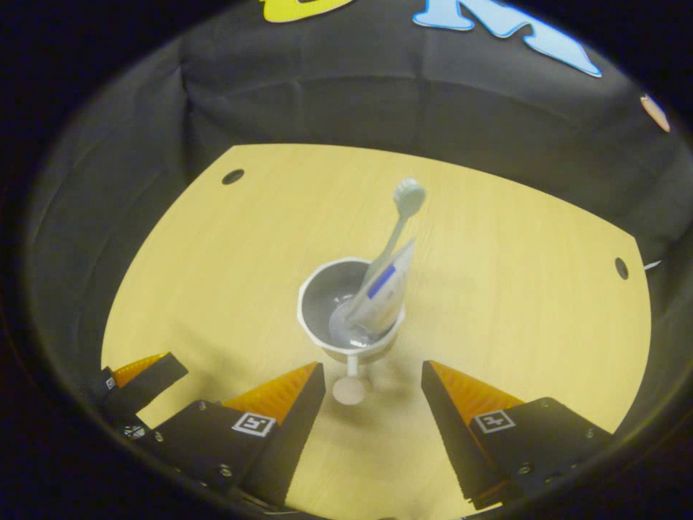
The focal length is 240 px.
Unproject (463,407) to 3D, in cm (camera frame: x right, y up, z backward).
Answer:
(5.2, -7.9, -7.7)

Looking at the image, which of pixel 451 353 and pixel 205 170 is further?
pixel 205 170

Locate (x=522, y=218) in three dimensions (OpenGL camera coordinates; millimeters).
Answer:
(308, 88, -319)

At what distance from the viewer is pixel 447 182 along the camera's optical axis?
0.377m

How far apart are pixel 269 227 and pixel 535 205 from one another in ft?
1.628

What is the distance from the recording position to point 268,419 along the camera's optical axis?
7.0 cm

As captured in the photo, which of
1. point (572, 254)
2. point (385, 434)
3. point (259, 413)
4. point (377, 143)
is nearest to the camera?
point (259, 413)

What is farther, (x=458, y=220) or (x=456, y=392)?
(x=458, y=220)

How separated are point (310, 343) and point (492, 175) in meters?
0.485

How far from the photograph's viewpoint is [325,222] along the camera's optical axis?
0.353 metres

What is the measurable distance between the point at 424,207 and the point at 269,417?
0.362 metres

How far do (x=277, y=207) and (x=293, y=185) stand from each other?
0.062 metres

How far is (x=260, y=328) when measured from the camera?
281mm

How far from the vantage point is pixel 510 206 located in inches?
13.19

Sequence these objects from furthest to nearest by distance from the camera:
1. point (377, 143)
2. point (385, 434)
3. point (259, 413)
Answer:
point (377, 143) > point (385, 434) > point (259, 413)

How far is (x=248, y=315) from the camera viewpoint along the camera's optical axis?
0.953 feet

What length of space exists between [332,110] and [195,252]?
1.502 feet

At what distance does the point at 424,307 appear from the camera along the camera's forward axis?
0.883 feet

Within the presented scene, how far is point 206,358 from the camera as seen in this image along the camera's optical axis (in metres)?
0.262

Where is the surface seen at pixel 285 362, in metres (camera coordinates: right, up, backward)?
(-0.079, -0.142, -0.255)

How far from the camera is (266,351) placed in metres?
0.264

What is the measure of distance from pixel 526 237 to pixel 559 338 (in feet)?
0.644

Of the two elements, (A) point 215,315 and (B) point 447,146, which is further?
(B) point 447,146
